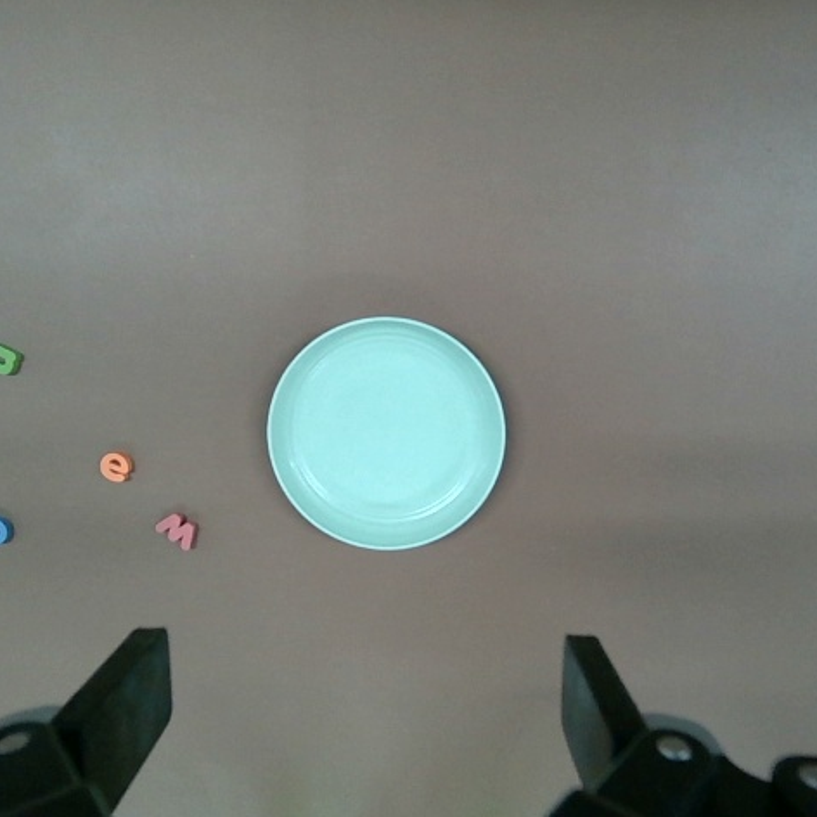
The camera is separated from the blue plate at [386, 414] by 576 mm.
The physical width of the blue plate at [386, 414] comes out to 199 mm.
